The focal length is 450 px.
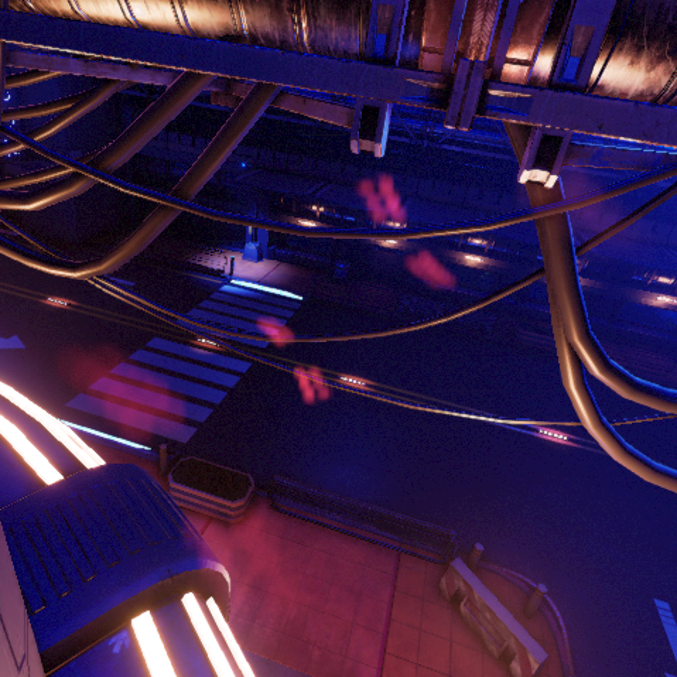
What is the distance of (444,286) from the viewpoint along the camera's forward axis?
88.1 feet

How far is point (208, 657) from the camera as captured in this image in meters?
1.31

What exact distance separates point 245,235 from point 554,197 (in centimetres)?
2751

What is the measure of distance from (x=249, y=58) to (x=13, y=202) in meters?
3.44

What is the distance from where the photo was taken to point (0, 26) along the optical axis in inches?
120

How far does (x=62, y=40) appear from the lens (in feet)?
9.76

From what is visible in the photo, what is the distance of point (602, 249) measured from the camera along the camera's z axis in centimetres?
2004

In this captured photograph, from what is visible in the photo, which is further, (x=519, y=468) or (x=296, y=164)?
(x=296, y=164)

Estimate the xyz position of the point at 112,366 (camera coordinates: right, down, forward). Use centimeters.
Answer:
(-873, 101, 1767)

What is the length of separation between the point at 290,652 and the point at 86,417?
9.80 m

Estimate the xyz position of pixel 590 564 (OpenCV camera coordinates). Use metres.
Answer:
(7.01, 6.22, 13.05)

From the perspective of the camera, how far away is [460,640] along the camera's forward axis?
1071 cm

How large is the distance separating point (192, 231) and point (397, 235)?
28.7 metres

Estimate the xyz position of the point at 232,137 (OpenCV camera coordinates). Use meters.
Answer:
(-0.96, -1.82, 3.96)

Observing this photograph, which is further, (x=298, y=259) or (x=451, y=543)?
(x=298, y=259)

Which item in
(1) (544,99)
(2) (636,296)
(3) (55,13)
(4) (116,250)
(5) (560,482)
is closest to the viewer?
(1) (544,99)

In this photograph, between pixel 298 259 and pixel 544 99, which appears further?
pixel 298 259

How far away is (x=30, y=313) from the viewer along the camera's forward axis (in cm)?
2011

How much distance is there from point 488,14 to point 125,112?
31.2 meters

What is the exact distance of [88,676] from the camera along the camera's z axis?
3.97 ft

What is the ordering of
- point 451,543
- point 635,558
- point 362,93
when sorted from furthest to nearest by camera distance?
point 635,558, point 451,543, point 362,93

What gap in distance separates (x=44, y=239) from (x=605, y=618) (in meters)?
31.7

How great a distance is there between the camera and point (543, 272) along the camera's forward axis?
3989 millimetres
